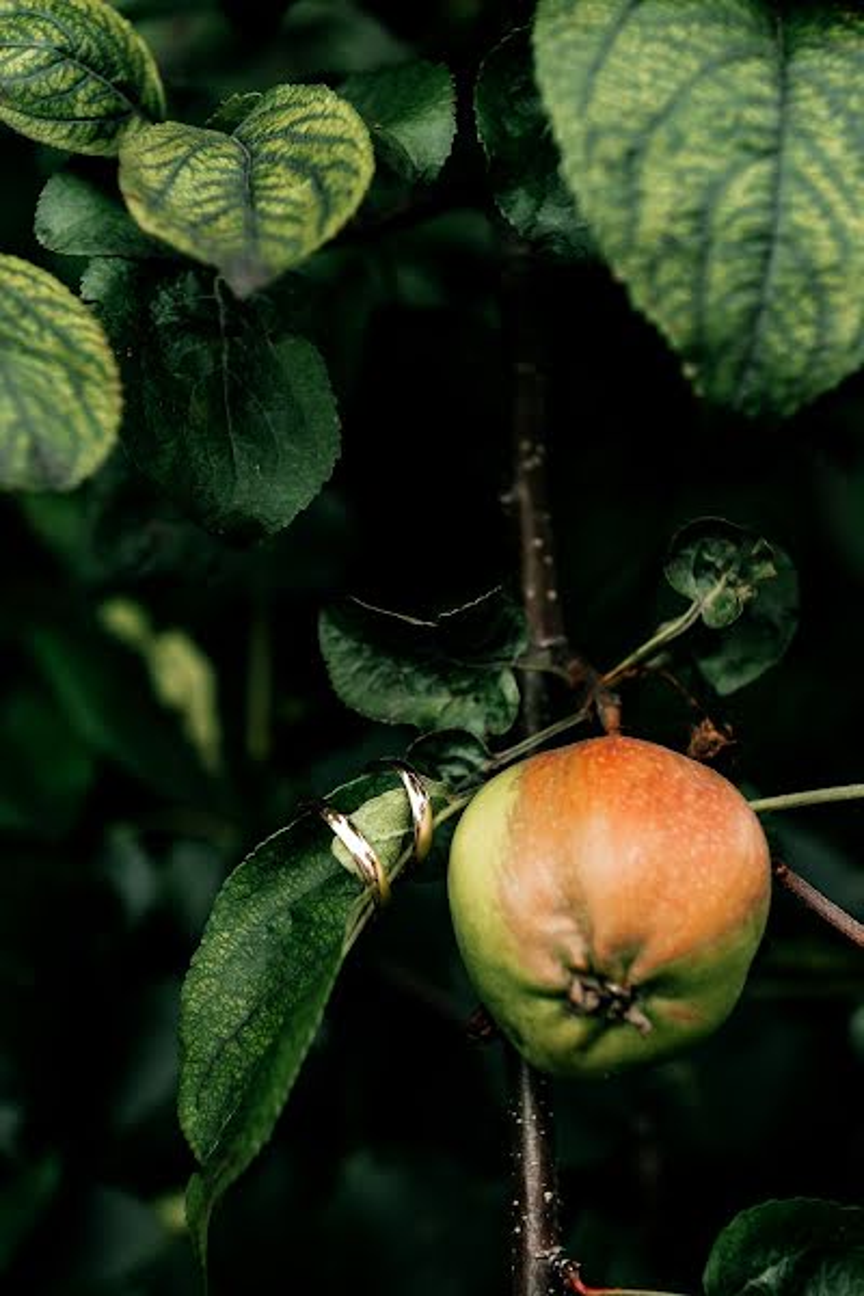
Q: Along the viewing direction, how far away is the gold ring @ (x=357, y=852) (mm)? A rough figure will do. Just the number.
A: 439
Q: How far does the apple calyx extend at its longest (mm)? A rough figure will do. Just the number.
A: 15
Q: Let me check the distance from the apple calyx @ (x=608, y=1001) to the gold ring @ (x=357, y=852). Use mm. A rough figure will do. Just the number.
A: 55
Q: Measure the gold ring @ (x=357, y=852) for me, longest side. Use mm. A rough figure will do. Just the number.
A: 21
